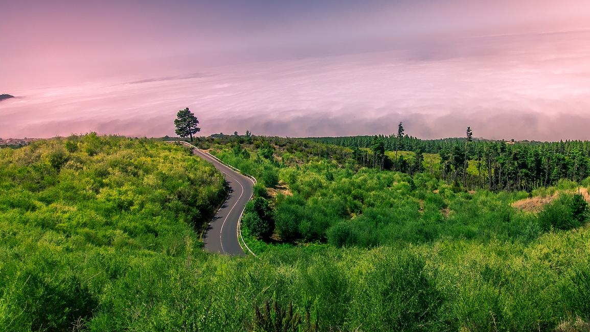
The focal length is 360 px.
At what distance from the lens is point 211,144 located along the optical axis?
81.0m

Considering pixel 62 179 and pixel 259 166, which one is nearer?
pixel 62 179

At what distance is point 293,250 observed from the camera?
2882 centimetres

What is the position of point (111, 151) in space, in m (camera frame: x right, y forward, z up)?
(-19.82, 44.75, 1.57)

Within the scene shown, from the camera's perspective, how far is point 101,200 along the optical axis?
31146mm

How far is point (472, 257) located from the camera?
1702cm

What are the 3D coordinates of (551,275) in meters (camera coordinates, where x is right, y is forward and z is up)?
(10.48, 12.82, -4.50)

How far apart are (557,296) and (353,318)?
259 inches

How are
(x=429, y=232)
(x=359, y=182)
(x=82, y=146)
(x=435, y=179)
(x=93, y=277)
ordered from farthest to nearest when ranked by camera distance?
(x=435, y=179) → (x=359, y=182) → (x=82, y=146) → (x=429, y=232) → (x=93, y=277)

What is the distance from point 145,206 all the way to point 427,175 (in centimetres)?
5605

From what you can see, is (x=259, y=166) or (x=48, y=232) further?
(x=259, y=166)

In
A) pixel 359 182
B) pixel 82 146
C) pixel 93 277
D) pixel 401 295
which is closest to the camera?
pixel 401 295

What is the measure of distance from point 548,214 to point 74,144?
4842 centimetres

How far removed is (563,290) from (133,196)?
31882mm

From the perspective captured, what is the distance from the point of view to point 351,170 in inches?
2582

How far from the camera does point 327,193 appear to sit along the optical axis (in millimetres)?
46223

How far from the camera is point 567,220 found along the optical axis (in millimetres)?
27809

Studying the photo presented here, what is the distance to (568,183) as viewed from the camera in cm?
3680

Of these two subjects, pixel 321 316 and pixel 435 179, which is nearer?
pixel 321 316

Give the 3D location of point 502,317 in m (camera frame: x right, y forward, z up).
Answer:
(5.91, 9.15, -4.33)

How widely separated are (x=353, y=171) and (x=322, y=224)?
96.5 feet

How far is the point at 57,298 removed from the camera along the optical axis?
43.8ft

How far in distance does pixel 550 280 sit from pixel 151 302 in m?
14.2
